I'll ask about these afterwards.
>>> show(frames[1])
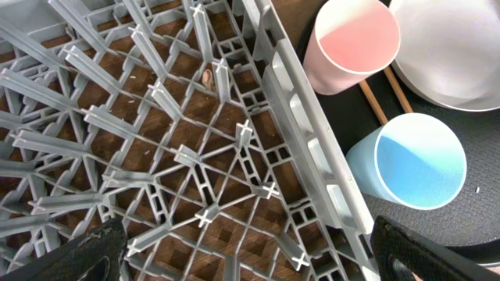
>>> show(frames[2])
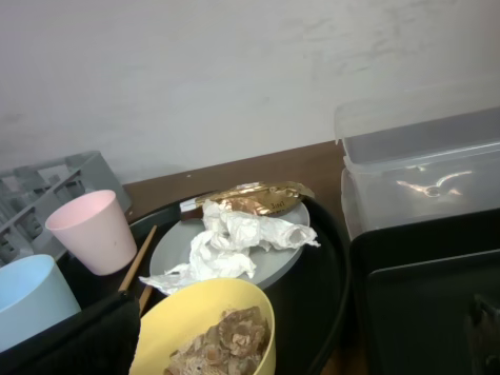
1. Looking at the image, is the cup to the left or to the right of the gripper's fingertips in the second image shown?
left
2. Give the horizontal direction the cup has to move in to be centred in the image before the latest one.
left
